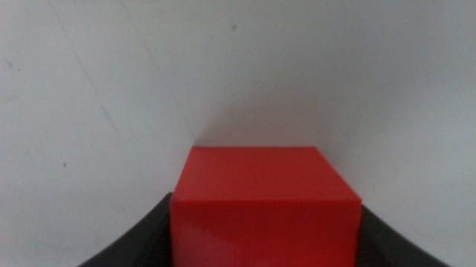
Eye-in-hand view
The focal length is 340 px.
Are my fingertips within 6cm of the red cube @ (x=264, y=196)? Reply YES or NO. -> YES
